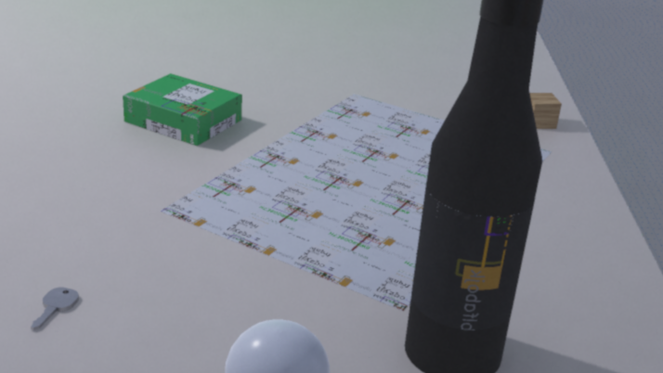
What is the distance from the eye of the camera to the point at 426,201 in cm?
48.0

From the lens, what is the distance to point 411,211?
685 millimetres

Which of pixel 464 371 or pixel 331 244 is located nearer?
pixel 464 371

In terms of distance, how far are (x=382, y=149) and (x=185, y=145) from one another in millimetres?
175

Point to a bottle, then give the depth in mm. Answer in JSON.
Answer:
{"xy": [479, 196], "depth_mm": 451}

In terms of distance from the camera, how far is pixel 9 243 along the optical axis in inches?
23.95

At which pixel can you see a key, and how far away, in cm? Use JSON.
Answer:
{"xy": [56, 303], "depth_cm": 54.7}

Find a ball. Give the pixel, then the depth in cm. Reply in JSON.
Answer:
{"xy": [277, 371], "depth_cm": 43.9}

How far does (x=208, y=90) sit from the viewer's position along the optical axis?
2.631 ft

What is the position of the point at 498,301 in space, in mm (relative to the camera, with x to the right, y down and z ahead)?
(93, 64, 487)

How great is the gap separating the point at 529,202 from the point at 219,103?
38.4cm

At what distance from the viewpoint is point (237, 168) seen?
0.729 m

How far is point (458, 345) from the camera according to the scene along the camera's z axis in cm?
49.8

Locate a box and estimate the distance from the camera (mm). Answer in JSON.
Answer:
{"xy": [183, 109], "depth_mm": 762}

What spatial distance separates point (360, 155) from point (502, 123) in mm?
330

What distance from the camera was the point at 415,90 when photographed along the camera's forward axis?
2.971 feet

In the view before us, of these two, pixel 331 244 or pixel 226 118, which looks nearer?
pixel 331 244

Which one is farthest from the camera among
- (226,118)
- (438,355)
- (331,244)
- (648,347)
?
(226,118)

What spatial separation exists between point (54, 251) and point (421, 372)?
27.0 centimetres

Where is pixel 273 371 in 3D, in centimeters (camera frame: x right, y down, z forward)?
(-3.0, 9.4, 43.9)

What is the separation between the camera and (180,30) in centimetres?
102.5
